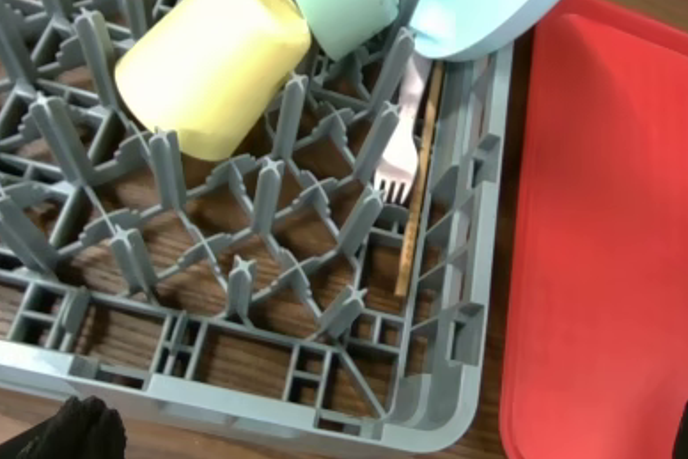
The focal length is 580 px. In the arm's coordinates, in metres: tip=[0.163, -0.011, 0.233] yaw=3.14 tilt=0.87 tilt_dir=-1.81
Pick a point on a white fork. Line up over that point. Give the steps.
White fork: pixel (396, 171)
Going straight down, the gripper lands at: (277, 449)
Offset right in the image ≈ 0.057 m
Offset up in the image ≈ 0.162 m
Image right, in the arm's axes = (cos(yaw), sin(yaw)) = (cos(3.14), sin(3.14)) = (-1.000, 0.002)
Image up, in the arm's axes = (-sin(yaw), cos(yaw)) = (-0.002, -1.000)
Move = offset right × image right + offset up × image up = 0.057 × (-1.000, 0.002) + 0.162 × (-0.002, -1.000) = (-0.057, -0.162) m
Target = tip + move = (0.163, -0.011) + (-0.057, -0.162) = (0.106, -0.173) m
Length of the move = √((-0.057)² + (-0.162)²) = 0.172 m
Lined up before the move (within 0.02 m)? 0.172 ≥ 0.02, so no
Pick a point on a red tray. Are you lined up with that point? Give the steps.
Red tray: pixel (680, 302)
Going straight down, the gripper lands at: (277, 449)
Offset right in the image ≈ 0.287 m
Offset up in the image ≈ 0.106 m
Image right, in the arm's axes = (cos(yaw), sin(yaw)) = (cos(3.14), sin(3.14)) = (-1.000, 0.002)
Image up, in the arm's axes = (-sin(yaw), cos(yaw)) = (-0.002, -1.000)
Move = offset right × image right + offset up × image up = 0.287 × (-1.000, 0.002) + 0.106 × (-0.002, -1.000) = (-0.287, -0.105) m
Target = tip + move = (0.163, -0.011) + (-0.287, -0.105) = (-0.124, -0.116) m
Length of the move = √((-0.287)² + (-0.105)²) = 0.306 m
Lined up (within 0.02 m)? 0.306 ≥ 0.02, so no
